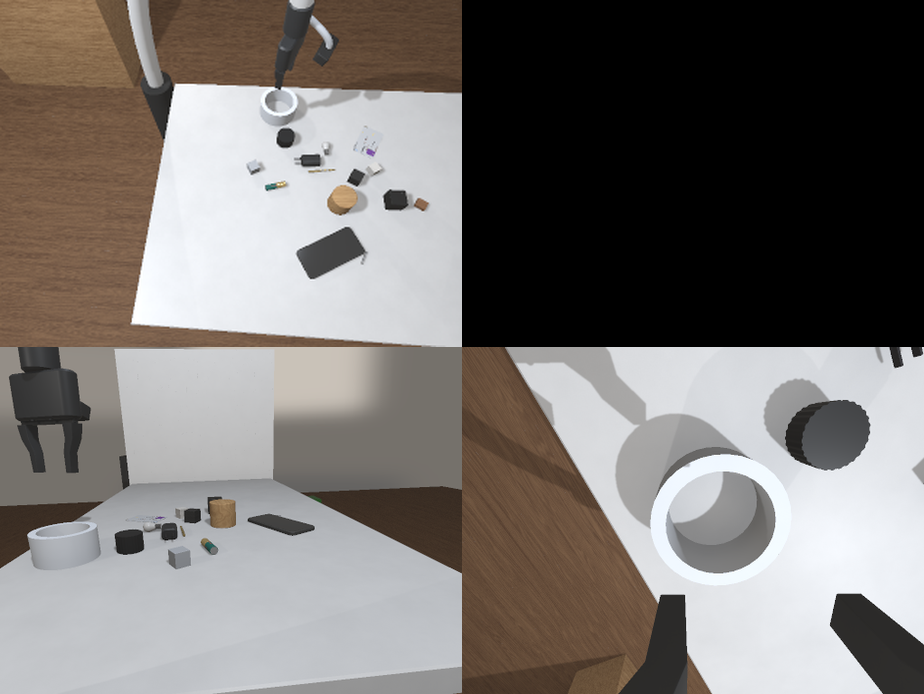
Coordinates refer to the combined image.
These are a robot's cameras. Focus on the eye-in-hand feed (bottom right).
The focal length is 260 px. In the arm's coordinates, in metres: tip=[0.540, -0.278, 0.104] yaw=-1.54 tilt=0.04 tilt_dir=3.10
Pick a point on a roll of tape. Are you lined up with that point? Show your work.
Roll of tape: at (741, 548)
Going straight down, the gripper lands at: (715, 503)
Gap right in the image ≈ 0.021 m
Gap up in the image ≈ -0.032 m
Image right, in the arm's axes = (cos(yaw), sin(yaw)) = (cos(-1.54), sin(-1.54)) = (0.031, -1.000)
Image up, in the arm's axes = (-sin(yaw), cos(yaw)) = (1.000, 0.031)
Move = gap right · image right + gap up · image up = 0.021 · (0.031, -1.000) + (-0.032) · (1.000, 0.031) = (-0.031, -0.022) m
Target = tip + move = (0.540, -0.278) + (-0.031, -0.022) = (0.509, -0.300) m
Distance to move = √((-0.031)² + (-0.022)²) = 0.038 m
Lined up (within 0.02 m)? 0.038 ≥ 0.02, so no
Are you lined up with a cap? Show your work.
Cap: at (828, 434)
Going straight down, the gripper lands at: (715, 503)
Gap right in the image ≈ 0.071 m
Gap up in the image ≈ 0.057 m
Image right, in the arm's axes = (cos(yaw), sin(yaw)) = (cos(-1.54), sin(-1.54)) = (0.031, -1.000)
Image up, in the arm's axes = (-sin(yaw), cos(yaw)) = (1.000, 0.031)
Move = gap right · image right + gap up · image up = 0.071 · (0.031, -1.000) + 0.057 · (1.000, 0.031) = (0.059, -0.069) m
Target = tip + move = (0.540, -0.278) + (0.059, -0.069) = (0.599, -0.347) m
Distance to move = √(0.059² + (-0.069)²) = 0.091 m
Lined up (within 0.02 m)? 0.091 ≥ 0.02, so no
